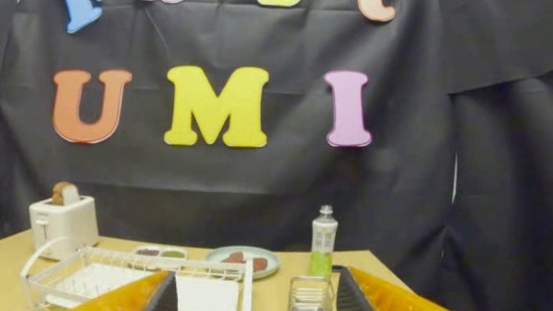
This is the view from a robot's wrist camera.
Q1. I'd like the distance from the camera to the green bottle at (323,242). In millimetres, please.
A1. Approx. 720 millimetres.

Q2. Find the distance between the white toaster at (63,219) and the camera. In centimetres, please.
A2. Approx. 63.6 centimetres.

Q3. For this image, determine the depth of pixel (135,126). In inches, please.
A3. Approx. 39.8 inches.

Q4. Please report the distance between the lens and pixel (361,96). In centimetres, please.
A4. Approx. 109.1 centimetres.

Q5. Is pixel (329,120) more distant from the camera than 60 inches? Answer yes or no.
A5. No.

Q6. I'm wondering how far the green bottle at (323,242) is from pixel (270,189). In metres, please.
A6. Approx. 0.367 metres.

